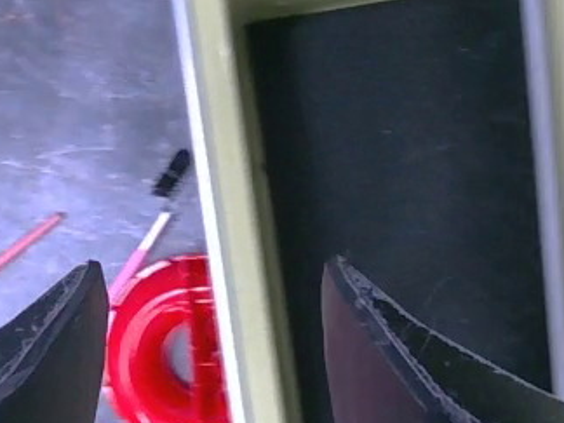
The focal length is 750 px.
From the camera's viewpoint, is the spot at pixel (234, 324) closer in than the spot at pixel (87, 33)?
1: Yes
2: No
1
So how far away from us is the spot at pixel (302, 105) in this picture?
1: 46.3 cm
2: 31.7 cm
2
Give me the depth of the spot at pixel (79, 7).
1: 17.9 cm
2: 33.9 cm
2
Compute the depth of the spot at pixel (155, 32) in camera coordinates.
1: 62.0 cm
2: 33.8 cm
2
